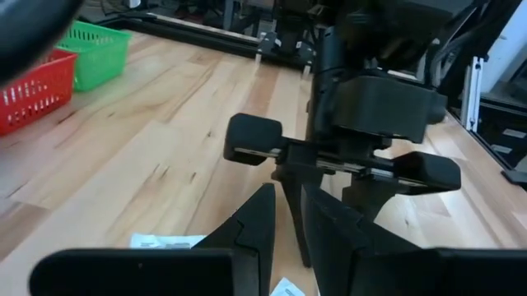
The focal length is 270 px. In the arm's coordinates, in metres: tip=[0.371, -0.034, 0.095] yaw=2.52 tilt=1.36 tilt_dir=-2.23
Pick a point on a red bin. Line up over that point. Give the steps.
Red bin: pixel (39, 91)
Spot straight below the gripper: below the picture
Offset right in the picture ~ -0.233 m
Offset up in the picture ~ 0.174 m
Picture right, in the arm's axes = (cos(yaw), sin(yaw)) = (cos(2.52), sin(2.52)) = (-0.813, 0.582)
Picture up, in the arm's axes = (-sin(yaw), cos(yaw)) = (-0.582, -0.813)
Move = offset right * picture right + offset up * picture up = -0.233 * (-0.813, 0.582) + 0.174 * (-0.582, -0.813) = (0.088, -0.277) m
Goal = tip + move = (0.371, -0.034) + (0.088, -0.277) = (0.459, -0.311) m
Distance to move = sqrt(0.088**2 + (-0.277)**2) = 0.291 m
Lined up already (within 0.02 m)? 0.291 >= 0.02, so no
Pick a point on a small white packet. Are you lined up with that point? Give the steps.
Small white packet: pixel (142, 241)
Spot straight below the gripper: below the picture
Offset right in the picture ~ -0.086 m
Offset up in the picture ~ 0.044 m
Picture right, in the arm's axes = (cos(yaw), sin(yaw)) = (cos(2.52), sin(2.52)) = (-0.813, 0.582)
Picture up, in the arm's axes = (-sin(yaw), cos(yaw)) = (-0.582, -0.813)
Move = offset right * picture right + offset up * picture up = -0.086 * (-0.813, 0.582) + 0.044 * (-0.582, -0.813) = (0.044, -0.086) m
Goal = tip + move = (0.371, -0.034) + (0.044, -0.086) = (0.415, -0.120) m
Distance to move = sqrt(0.044**2 + (-0.086)**2) = 0.097 m
Lined up (within 0.02 m)? 0.097 >= 0.02, so no
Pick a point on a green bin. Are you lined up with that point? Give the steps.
Green bin: pixel (100, 52)
Spot straight below the gripper: below the picture
Offset right in the picture ~ -0.216 m
Offset up in the picture ~ 0.264 m
Picture right, in the arm's axes = (cos(yaw), sin(yaw)) = (cos(2.52), sin(2.52)) = (-0.813, 0.582)
Picture up, in the arm's axes = (-sin(yaw), cos(yaw)) = (-0.582, -0.813)
Move = offset right * picture right + offset up * picture up = -0.216 * (-0.813, 0.582) + 0.264 * (-0.582, -0.813) = (0.022, -0.340) m
Goal = tip + move = (0.371, -0.034) + (0.022, -0.340) = (0.393, -0.374) m
Distance to move = sqrt(0.022**2 + (-0.340)**2) = 0.341 m
Lined up (within 0.02 m)? 0.341 >= 0.02, so no
